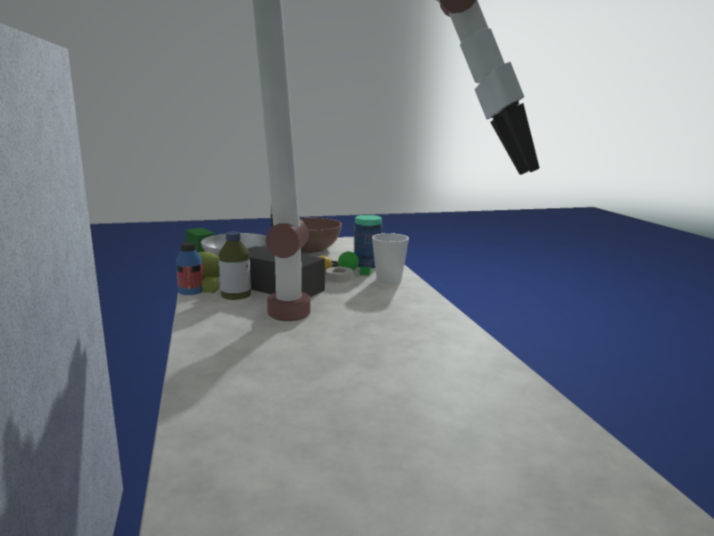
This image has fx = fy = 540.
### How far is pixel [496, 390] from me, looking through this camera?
77.7 cm

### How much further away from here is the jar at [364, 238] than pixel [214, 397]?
58.1 cm

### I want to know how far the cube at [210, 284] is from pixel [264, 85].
44.5 cm

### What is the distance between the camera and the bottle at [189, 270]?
112.7 cm

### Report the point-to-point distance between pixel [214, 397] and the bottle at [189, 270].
44.6 cm

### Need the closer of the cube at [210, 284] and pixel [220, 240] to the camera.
The cube at [210, 284]

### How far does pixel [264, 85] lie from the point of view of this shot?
91.5 cm

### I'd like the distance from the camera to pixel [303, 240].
100.5 cm

